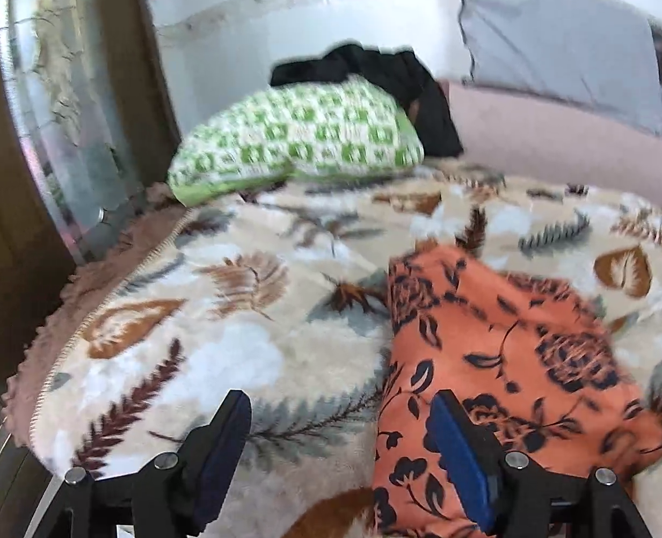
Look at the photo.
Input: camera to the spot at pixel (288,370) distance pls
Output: 290 millimetres
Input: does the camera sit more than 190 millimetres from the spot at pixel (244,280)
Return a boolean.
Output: True
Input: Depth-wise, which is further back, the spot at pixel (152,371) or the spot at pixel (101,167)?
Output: The spot at pixel (101,167)
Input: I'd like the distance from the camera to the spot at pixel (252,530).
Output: 169 millimetres
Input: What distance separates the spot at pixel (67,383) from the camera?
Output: 291 millimetres
